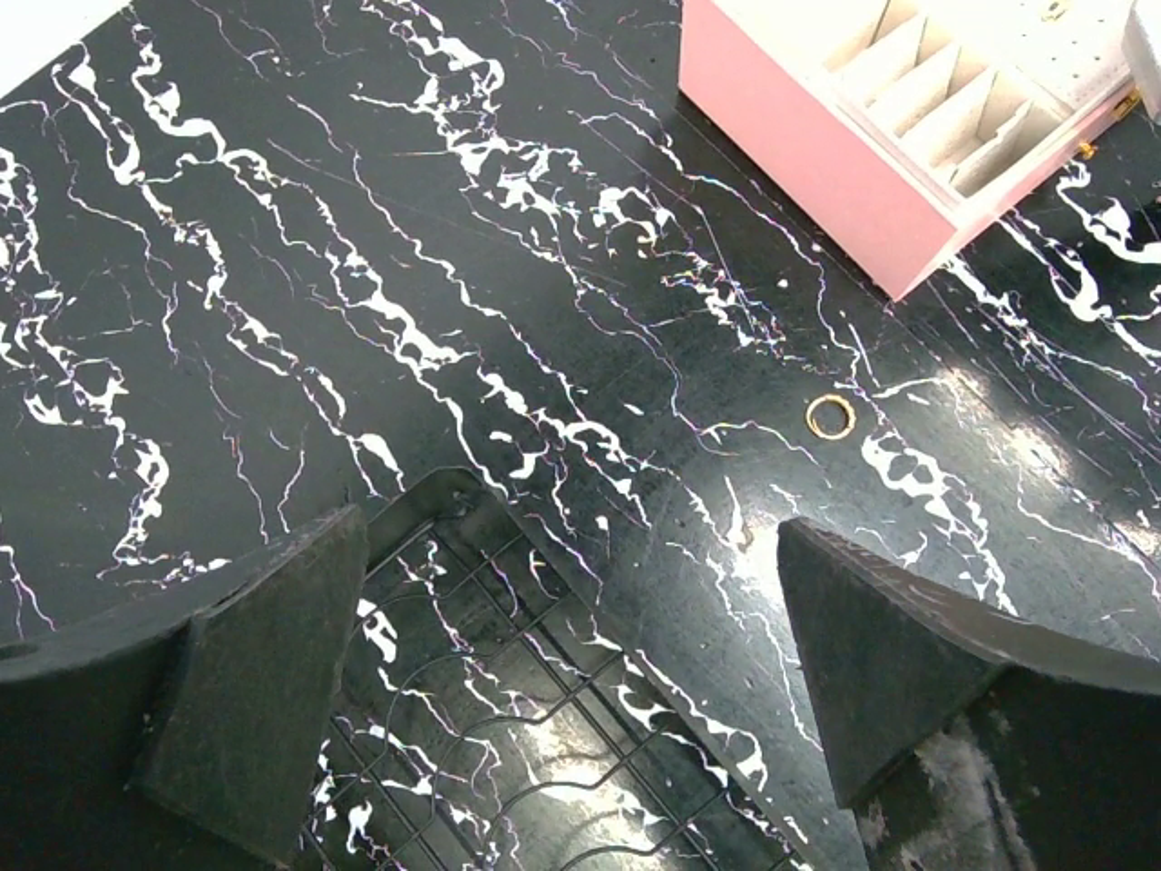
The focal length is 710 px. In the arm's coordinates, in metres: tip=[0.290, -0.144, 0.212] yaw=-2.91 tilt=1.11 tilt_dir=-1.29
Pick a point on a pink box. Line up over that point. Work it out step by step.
Pink box: at (900, 173)
Going straight down, the gripper lands at: (614, 583)
Gap right in the picture ≈ 0.123 m
Gap up in the picture ≈ 0.163 m
Picture right, in the arm's axes = (cos(yaw), sin(yaw)) = (cos(-2.91), sin(-2.91)) = (-0.973, -0.230)
Picture up, in the arm's axes = (-sin(yaw), cos(yaw)) = (0.230, -0.973)
Move = gap right * picture right + gap up * picture up = 0.123 * (-0.973, -0.230) + 0.163 * (0.230, -0.973) = (-0.082, -0.187) m
Goal = tip + move = (0.290, -0.144) + (-0.082, -0.187) = (0.208, -0.331) m
Length of the move = sqrt((-0.082)^2 + (-0.187)^2) = 0.204 m
Lined up before the move (within 0.02 m)? 0.204 >= 0.02, so no
